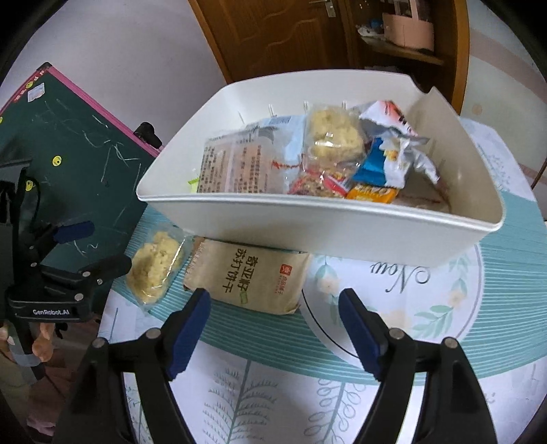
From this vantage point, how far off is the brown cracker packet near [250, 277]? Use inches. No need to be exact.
It's roughly 7 inches from the lens.
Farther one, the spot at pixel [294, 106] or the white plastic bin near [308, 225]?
Probably the spot at pixel [294, 106].
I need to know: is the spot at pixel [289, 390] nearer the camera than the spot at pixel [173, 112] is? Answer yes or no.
yes
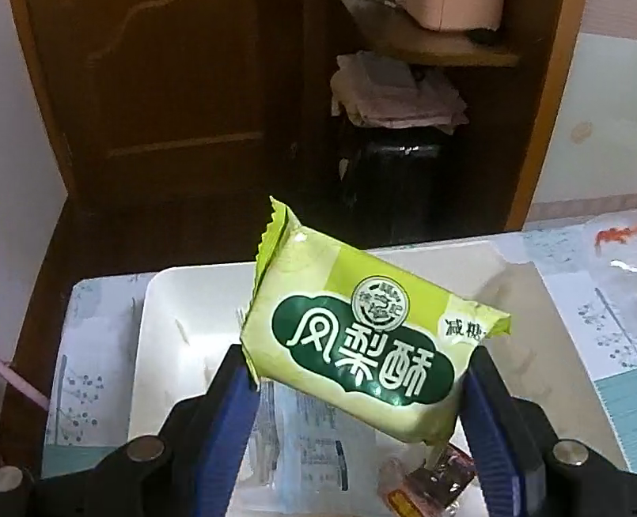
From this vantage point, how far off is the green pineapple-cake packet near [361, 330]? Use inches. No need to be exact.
It's roughly 4 inches from the lens.
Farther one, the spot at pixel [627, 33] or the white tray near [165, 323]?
Probably the spot at pixel [627, 33].
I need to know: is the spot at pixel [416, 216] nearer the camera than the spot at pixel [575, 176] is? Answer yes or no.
no
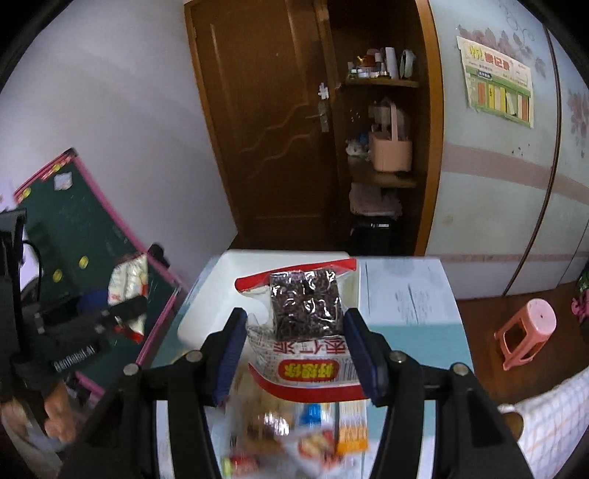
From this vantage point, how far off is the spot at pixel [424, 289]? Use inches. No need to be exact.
It's roughly 18 inches from the lens.
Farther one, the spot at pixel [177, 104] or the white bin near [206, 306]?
Probably the spot at pixel [177, 104].
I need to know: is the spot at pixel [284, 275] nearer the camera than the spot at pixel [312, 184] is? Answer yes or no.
yes
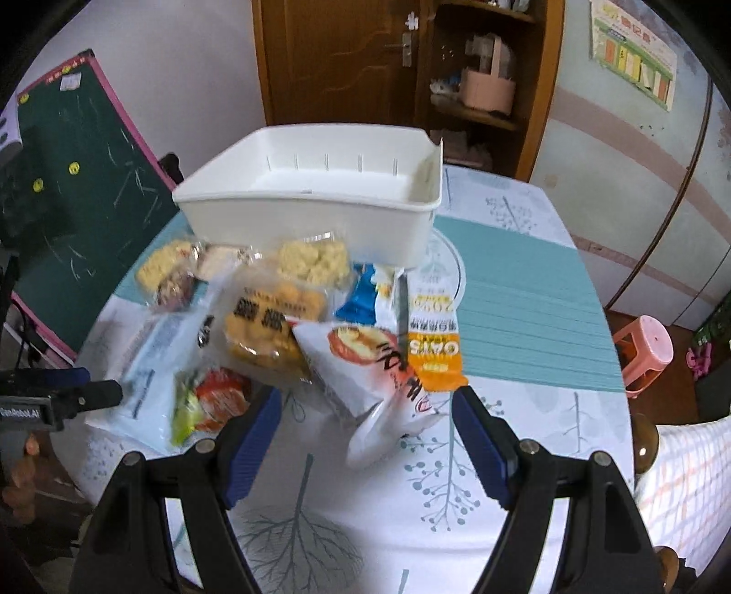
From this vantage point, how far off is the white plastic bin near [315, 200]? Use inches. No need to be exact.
It's roughly 9 inches from the lens.
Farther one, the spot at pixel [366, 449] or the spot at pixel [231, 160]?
Probably the spot at pixel [231, 160].
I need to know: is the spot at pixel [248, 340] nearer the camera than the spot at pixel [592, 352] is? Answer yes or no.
yes
